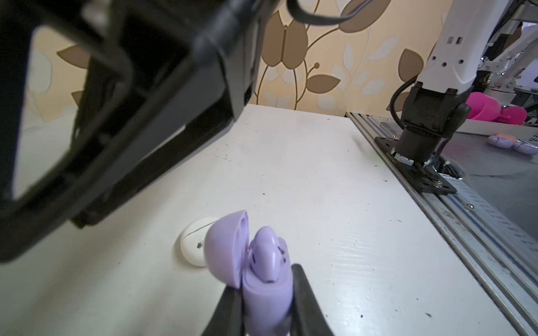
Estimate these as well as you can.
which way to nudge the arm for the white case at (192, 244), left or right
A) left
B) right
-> A) left
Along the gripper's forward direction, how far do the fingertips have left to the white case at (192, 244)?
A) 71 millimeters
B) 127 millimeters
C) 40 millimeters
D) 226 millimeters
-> A) 71 millimeters
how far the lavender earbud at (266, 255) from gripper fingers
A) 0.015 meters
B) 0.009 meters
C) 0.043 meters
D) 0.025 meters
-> D) 0.025 meters
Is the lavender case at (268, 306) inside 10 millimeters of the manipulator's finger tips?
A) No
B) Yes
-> A) No
